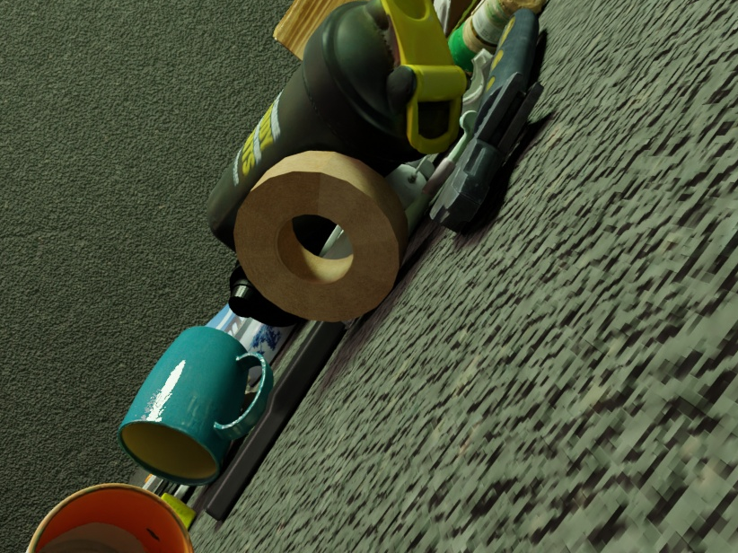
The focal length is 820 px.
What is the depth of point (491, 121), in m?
0.43
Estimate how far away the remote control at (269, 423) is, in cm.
50.0
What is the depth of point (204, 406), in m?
0.60
